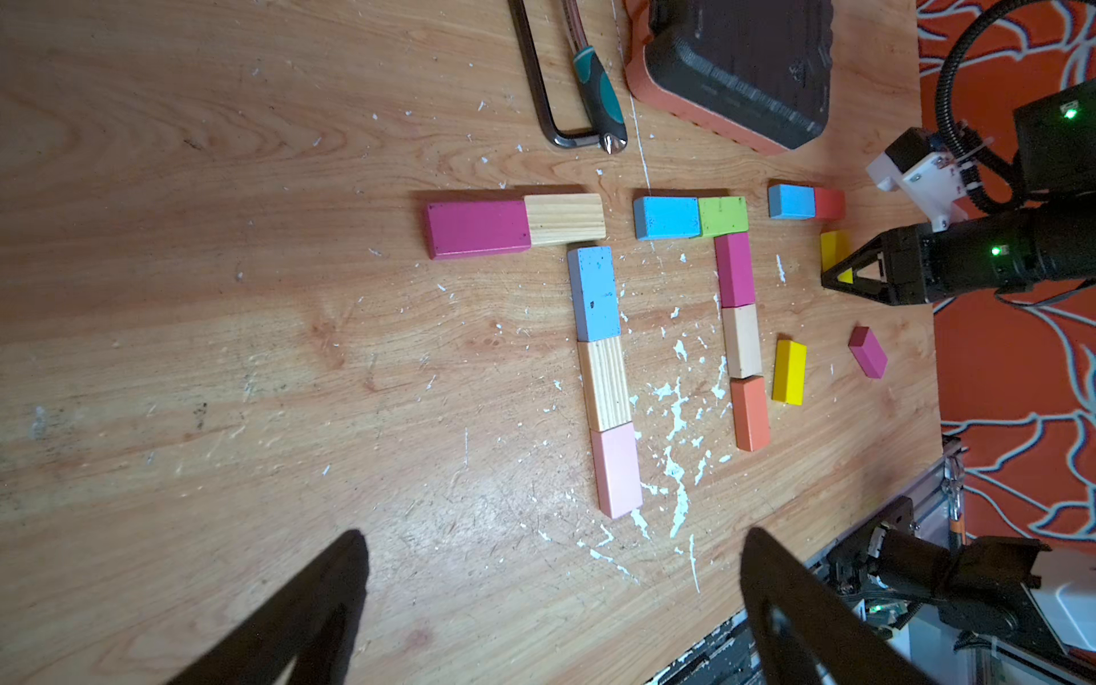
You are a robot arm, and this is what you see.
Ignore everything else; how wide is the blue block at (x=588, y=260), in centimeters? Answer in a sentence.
Measured across, the blue block at (x=588, y=260) comes to 3.1 centimeters.

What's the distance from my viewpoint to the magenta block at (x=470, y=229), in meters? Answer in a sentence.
The estimated depth of the magenta block at (x=470, y=229) from the camera is 0.223 meters.

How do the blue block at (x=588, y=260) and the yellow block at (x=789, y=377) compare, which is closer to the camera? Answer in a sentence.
Of the blue block at (x=588, y=260) and the yellow block at (x=789, y=377), the one in front from the camera's view is the blue block.

